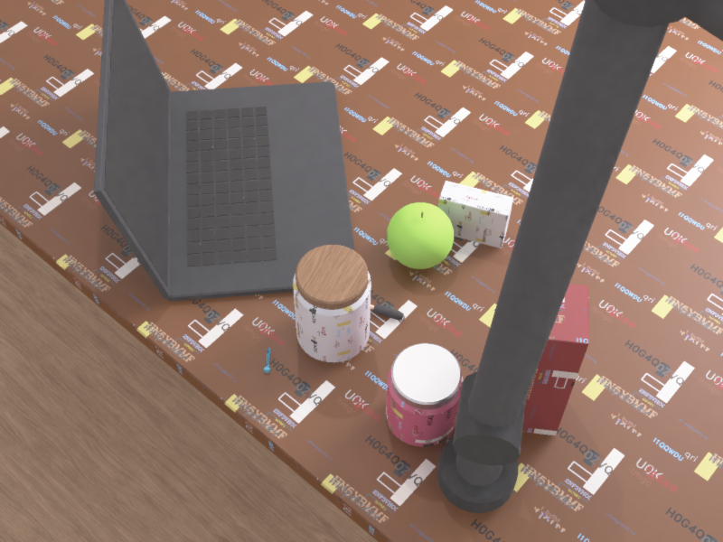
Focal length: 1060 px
Judging from the image, how far is the laptop at (215,172) from the jar at (423,395) (m)? Format: JSON
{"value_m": 0.47}
Which of the jar at (423,395) and the laptop at (215,172) is at the front, depth-wise? Format: JSON
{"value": "jar"}
In this picture, how far from the camera is the spot at pixel (320,224) (m)? Format: JSON
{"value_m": 1.35}
The spot at pixel (305,446) to the plug at (387,312), how far (m)? Format: JSON
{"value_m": 0.20}
